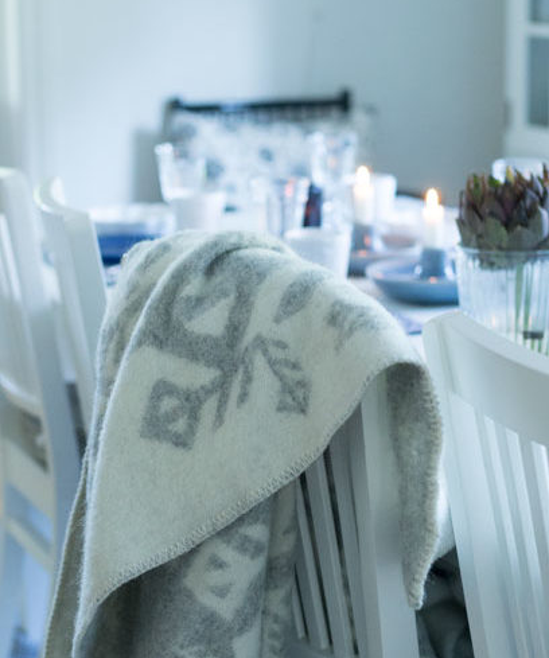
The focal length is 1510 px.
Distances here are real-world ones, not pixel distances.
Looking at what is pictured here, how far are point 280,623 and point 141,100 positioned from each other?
272 centimetres

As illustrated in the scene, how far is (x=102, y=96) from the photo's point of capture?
12.6ft

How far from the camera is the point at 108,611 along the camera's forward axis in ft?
4.52

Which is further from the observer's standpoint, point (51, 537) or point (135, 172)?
point (135, 172)

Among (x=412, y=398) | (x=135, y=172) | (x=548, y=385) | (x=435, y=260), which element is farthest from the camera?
(x=135, y=172)

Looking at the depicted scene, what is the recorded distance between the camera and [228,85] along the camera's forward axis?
4.01m

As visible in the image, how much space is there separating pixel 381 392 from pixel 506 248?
570 mm

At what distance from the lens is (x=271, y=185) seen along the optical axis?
2277 millimetres

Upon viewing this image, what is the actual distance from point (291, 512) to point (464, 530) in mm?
192

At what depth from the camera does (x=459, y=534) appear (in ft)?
3.93

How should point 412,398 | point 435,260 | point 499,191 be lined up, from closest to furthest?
point 412,398 → point 499,191 → point 435,260

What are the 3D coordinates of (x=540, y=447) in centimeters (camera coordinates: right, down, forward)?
(19, 8, 107)

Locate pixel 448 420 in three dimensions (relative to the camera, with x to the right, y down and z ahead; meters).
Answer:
(0.13, 0.07, 1.16)

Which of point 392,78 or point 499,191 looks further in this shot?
point 392,78

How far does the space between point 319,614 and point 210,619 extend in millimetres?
160

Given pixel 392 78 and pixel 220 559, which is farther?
pixel 392 78

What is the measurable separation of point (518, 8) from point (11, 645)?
2.23m

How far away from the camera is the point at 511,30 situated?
157 inches

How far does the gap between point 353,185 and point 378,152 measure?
1.86 metres

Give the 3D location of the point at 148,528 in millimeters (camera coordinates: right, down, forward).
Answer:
(-105, 166, 1262)

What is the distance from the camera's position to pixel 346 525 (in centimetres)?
132

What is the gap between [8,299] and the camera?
2.16 metres

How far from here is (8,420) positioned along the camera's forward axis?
2.46m
